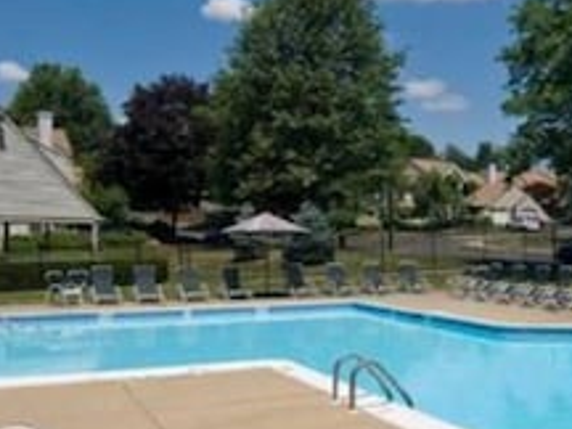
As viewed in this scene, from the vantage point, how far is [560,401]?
1246 cm

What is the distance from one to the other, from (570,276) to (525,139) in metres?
7.97

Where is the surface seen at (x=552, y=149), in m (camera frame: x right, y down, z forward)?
(9.48, -2.36, 30.64)

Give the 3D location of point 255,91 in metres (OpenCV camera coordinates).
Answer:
(-1.29, -6.12, 45.43)

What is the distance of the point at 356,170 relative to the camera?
148 feet

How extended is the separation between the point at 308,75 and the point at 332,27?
3699mm

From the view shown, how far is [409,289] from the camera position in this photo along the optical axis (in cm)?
2502

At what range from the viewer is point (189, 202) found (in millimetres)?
57961

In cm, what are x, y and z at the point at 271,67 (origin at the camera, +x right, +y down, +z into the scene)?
(-52, -730, 4526)

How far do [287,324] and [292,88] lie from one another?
2394cm

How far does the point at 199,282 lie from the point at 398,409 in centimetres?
1647

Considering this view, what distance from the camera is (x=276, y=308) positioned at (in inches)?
918

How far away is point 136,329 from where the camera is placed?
2135 cm

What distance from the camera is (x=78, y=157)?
72106mm

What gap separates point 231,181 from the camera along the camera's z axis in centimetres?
4648

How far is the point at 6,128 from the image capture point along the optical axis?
35.5 meters
